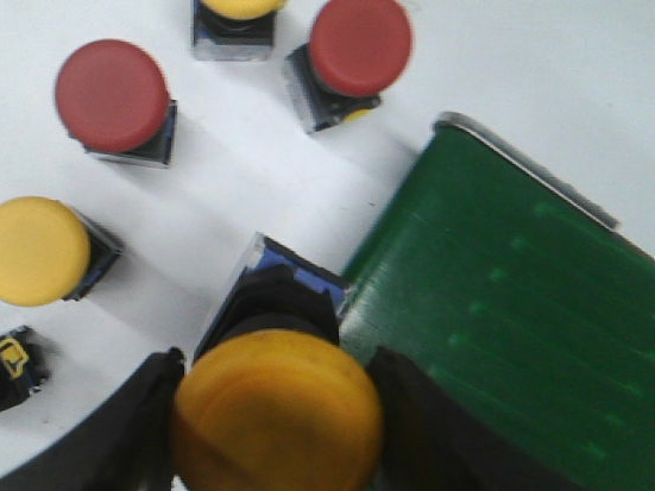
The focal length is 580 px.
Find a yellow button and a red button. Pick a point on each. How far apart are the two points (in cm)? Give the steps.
Yellow button: pixel (32, 240), depth ≈ 19.8 cm
Red button: pixel (112, 95), depth ≈ 20.0 cm
Difference across the image ≈ 5.6 cm
Depth difference = 20.0 - 19.8 = 0.2 cm
Distance = √(difference across the image² + depth difference²) = √(5.6² + 0.2²) = 5.6 cm
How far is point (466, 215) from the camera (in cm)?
22.2
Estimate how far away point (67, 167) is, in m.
0.271
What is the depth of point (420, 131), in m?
0.291
